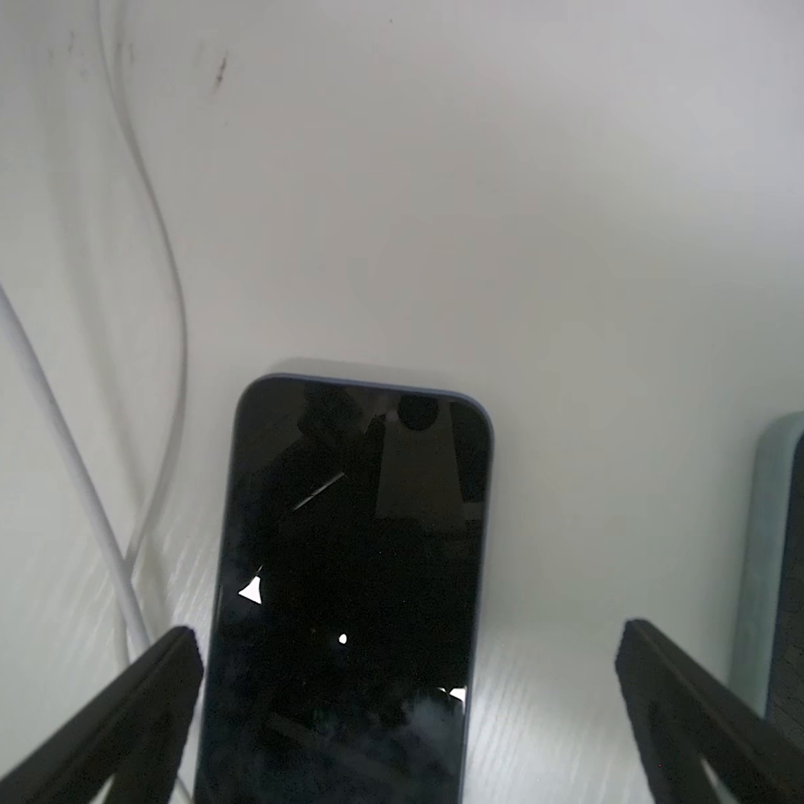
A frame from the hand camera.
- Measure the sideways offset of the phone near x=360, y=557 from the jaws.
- left by 13 mm
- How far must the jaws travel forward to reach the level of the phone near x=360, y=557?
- 30 mm
